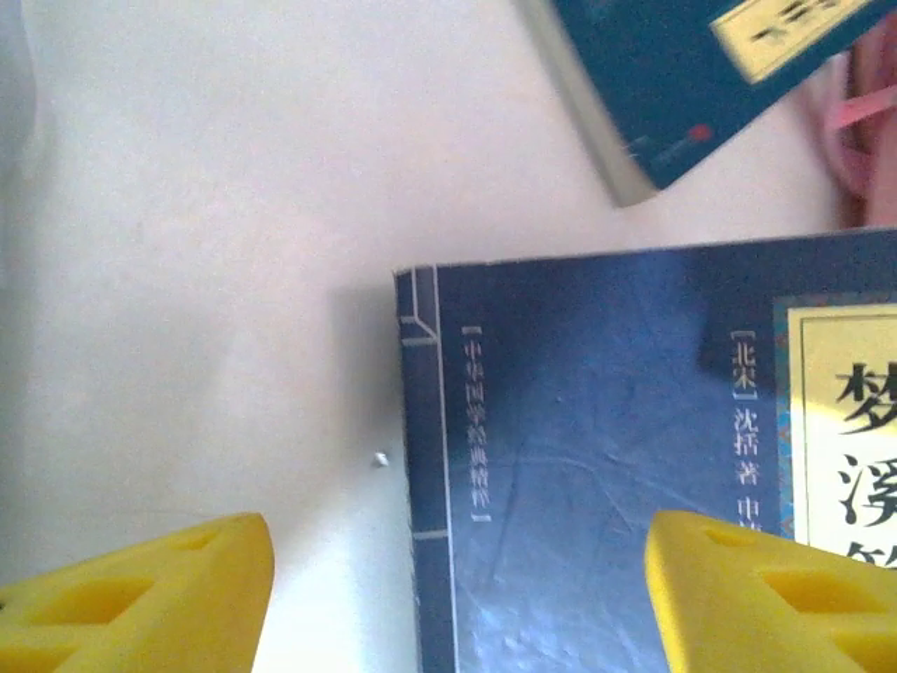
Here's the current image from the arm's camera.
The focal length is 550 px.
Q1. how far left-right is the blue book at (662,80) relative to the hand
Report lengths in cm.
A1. Right: 7.8cm

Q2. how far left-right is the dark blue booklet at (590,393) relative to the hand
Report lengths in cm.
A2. Right: 2.9cm

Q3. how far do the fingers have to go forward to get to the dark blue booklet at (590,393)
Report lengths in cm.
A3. Approx. 3.4cm

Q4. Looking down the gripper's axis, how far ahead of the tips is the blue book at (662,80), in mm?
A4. Approx. 161mm

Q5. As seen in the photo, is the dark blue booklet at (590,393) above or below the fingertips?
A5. Above

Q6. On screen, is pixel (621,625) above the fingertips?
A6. No

